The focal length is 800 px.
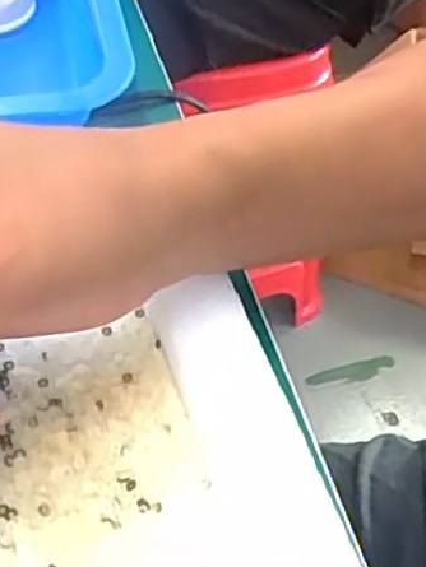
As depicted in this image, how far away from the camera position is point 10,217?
0.186 meters

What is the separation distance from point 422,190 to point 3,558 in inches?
8.12

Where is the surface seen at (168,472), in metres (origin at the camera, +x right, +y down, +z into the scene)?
(-0.013, 0.057, 0.242)

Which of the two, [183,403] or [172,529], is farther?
[183,403]

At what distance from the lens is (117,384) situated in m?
0.262

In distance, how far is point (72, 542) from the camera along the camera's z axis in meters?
0.225

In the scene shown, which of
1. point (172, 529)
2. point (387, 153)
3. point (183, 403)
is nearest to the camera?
point (172, 529)

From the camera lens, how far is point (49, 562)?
0.728ft

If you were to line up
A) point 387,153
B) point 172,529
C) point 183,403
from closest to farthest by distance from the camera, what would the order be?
1. point 172,529
2. point 183,403
3. point 387,153

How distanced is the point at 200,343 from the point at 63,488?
66mm

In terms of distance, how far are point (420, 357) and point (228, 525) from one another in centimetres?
106.3

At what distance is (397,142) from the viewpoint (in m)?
0.304

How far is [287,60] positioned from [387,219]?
677mm

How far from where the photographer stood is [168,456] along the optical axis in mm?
245

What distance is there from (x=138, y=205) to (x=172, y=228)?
0.017m

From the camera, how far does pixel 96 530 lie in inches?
8.96

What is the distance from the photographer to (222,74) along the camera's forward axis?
0.914 m

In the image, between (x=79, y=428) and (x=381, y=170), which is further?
(x=381, y=170)

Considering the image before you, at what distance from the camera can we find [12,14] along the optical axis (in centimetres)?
41.6

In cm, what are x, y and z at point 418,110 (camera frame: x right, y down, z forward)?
(7.9, -6.6, 31.1)

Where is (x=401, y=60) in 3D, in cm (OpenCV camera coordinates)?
(7.6, -9.0, 33.0)

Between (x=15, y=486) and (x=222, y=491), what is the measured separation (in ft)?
0.202
